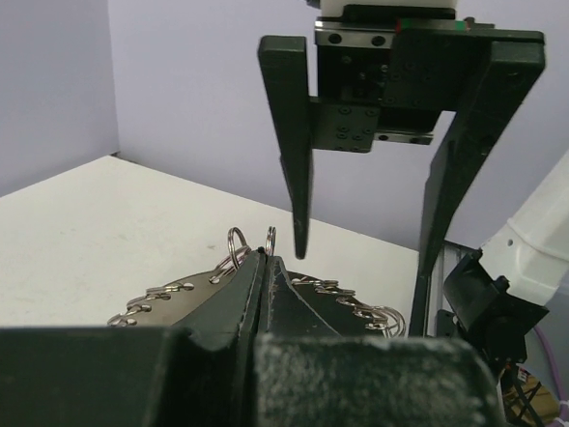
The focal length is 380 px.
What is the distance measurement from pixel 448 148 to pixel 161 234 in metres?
0.518

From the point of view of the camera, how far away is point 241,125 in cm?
75.7

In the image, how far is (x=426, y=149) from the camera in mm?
647

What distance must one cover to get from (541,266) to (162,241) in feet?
1.646

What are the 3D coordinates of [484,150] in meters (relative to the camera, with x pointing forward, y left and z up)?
(0.185, -0.097, 0.031)

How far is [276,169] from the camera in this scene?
77.1cm

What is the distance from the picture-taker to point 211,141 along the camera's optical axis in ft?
2.626

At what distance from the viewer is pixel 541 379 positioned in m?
0.467

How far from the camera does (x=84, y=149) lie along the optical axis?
2.660 ft

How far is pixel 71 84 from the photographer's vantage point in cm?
73.4

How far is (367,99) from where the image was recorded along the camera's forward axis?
212 millimetres

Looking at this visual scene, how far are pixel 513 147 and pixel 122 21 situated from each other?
29.99 inches

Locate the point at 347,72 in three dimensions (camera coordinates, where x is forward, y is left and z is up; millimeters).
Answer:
(202, -33, 74)

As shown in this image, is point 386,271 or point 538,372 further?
point 386,271

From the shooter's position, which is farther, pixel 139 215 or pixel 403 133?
pixel 139 215

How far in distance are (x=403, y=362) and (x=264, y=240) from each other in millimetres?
616

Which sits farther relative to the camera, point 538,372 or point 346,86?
point 538,372

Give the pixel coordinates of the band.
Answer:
(180,292)
